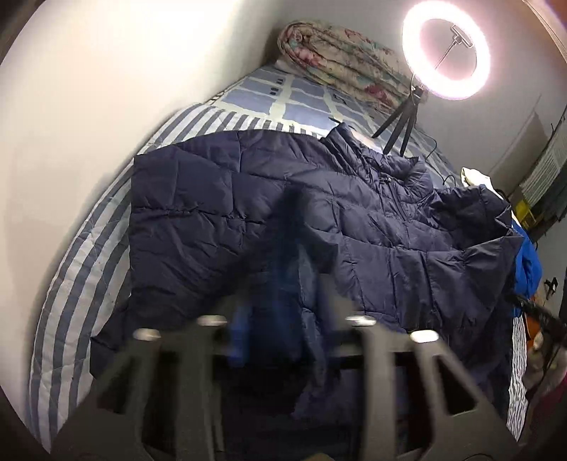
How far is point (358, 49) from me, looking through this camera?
66.1 centimetres

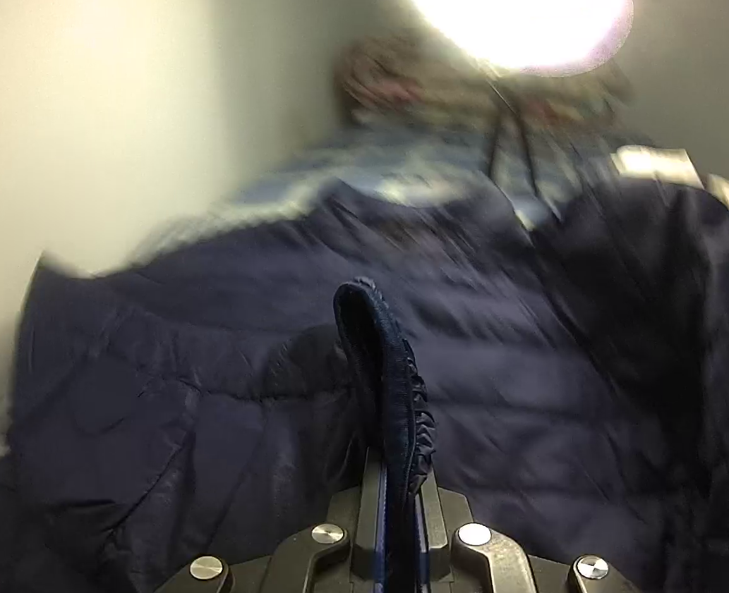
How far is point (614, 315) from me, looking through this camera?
23.0 centimetres

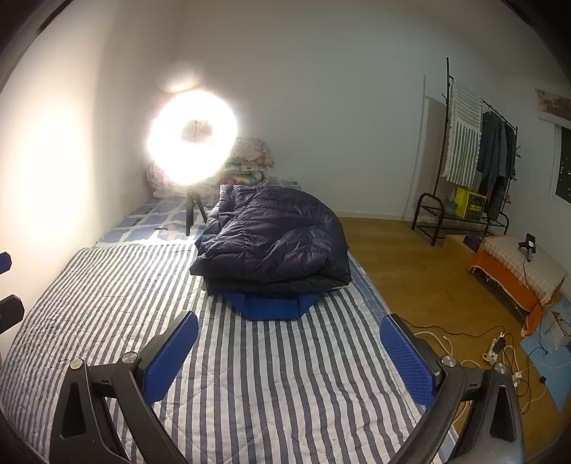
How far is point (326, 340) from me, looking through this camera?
37.4 centimetres

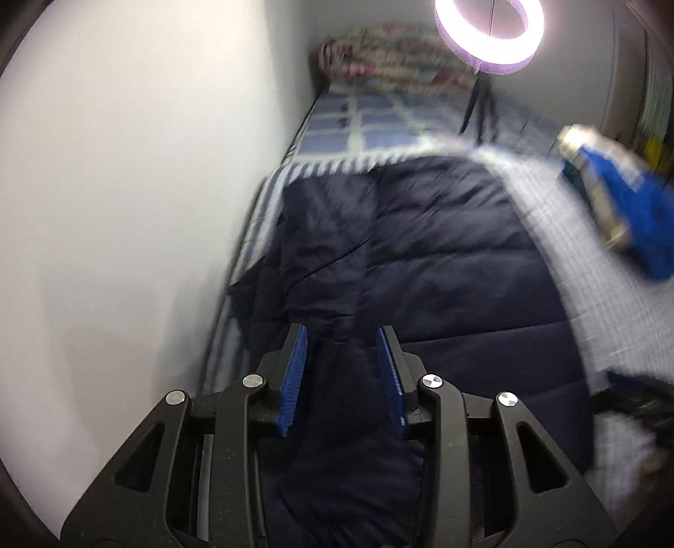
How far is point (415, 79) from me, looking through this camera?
74.0 centimetres

